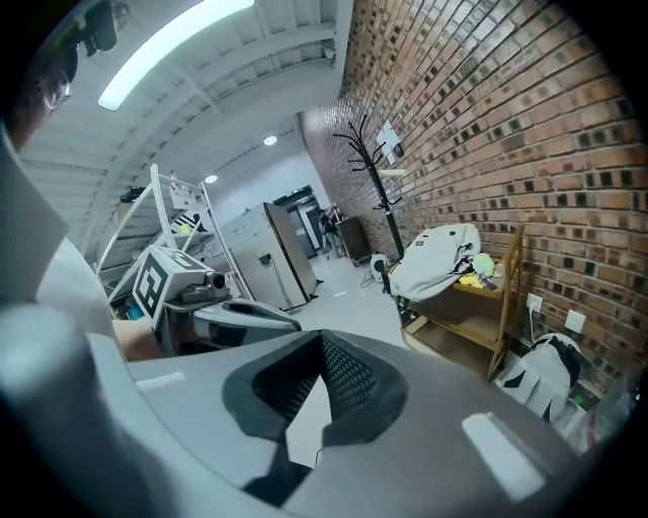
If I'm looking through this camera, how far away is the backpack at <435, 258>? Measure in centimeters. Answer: That's 59.4 centimeters.
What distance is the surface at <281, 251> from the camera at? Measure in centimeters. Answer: 235.9 centimeters.
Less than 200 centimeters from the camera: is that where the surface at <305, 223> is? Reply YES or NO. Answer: NO
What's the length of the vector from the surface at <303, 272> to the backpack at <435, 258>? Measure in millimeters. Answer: ~2380 millimeters
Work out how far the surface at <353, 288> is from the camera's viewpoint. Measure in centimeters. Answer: It's 246.0 centimeters away.
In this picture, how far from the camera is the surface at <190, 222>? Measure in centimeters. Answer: Roughly 107.4 centimeters.
